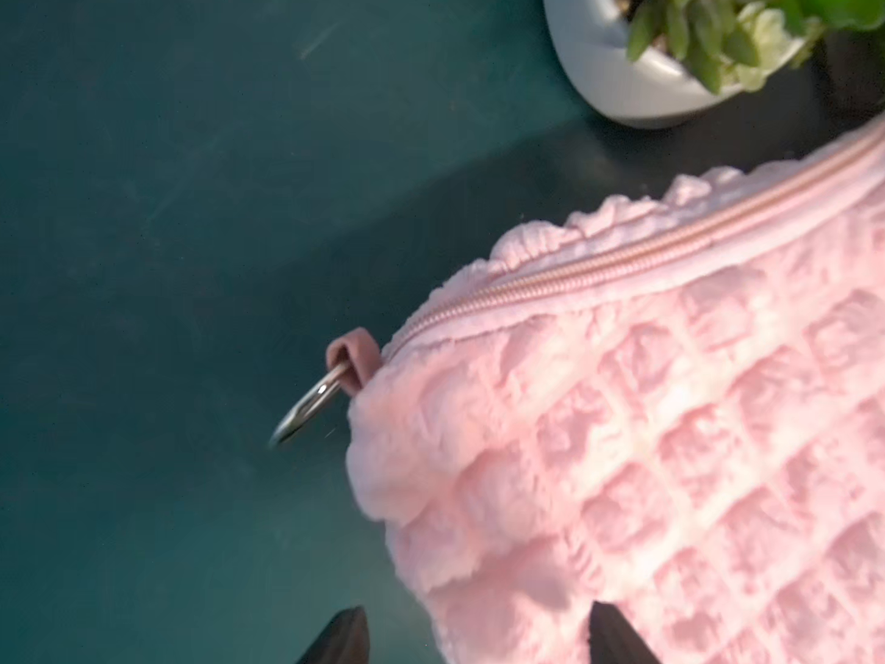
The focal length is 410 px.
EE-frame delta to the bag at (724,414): 0.066 m to the right / 0.029 m up / 0.033 m forward
